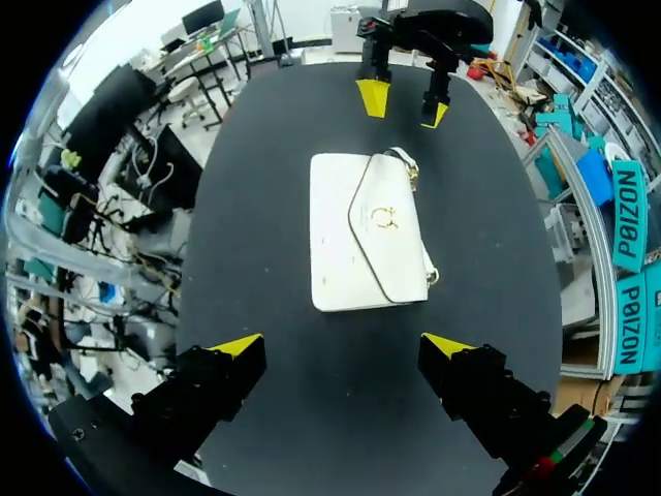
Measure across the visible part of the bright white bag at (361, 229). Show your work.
Actual size ≈ 13.0 cm
Endpoints: (309, 234), (417, 225)
Apparent size = √((417 − 309)² + (234 − 225)²) = 108 px
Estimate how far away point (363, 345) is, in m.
0.262
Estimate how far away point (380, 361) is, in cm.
25.6
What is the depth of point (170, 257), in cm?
89.1
